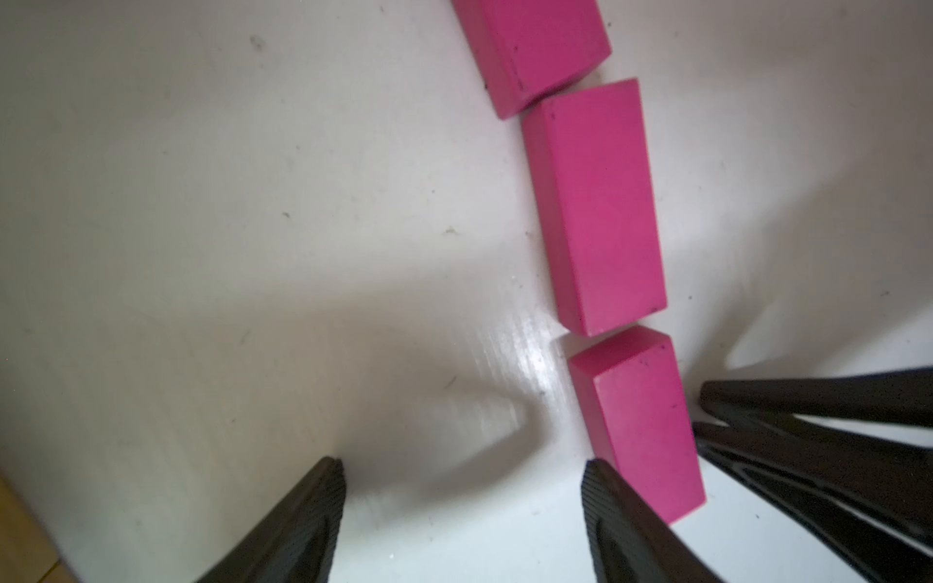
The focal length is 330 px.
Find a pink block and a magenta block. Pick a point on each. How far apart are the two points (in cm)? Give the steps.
Pink block: at (539, 43), depth ≈ 7.7 cm
Magenta block: at (584, 128), depth ≈ 8.2 cm
Gap in the image plane ≈ 2.1 cm
Depth gap = 8.2 - 7.7 = 0.5 cm
Distance = √(gap in the image plane² + depth gap²) = √(2.1² + 0.5²) = 2.2 cm
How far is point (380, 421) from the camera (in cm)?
9.7
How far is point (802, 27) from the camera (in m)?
0.101
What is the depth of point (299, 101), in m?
0.079
